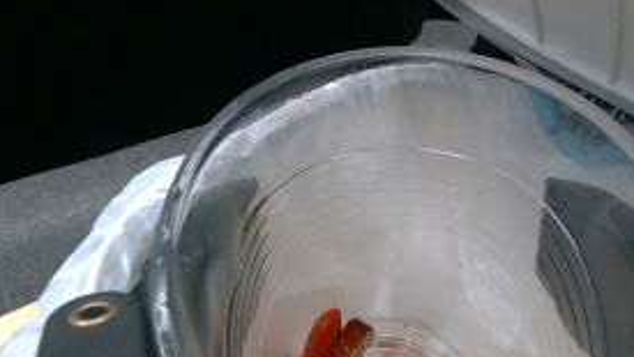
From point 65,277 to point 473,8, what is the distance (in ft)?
0.62

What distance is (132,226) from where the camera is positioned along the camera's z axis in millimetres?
168

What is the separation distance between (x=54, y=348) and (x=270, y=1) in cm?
109.8

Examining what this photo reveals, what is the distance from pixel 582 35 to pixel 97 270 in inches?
6.95

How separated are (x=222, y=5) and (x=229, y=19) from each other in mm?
36

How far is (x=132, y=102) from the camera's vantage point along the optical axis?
1.13 m

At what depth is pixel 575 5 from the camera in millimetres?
156

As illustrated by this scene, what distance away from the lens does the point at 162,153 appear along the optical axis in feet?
4.36

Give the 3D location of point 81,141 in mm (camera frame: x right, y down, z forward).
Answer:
(-519, -82, 1154)

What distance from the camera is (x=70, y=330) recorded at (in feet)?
0.22

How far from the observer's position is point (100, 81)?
3.501 ft

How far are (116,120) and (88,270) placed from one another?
1.07m

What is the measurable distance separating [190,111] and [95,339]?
3.892 ft

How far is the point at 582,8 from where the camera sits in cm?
15.4

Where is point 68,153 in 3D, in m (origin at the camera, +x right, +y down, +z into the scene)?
(-0.553, -0.057, 1.164)

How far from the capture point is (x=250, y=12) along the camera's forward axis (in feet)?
3.55

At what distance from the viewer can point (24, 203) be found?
128.2cm

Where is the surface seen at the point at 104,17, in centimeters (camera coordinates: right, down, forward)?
(-39.5, -30.3, 97.1)
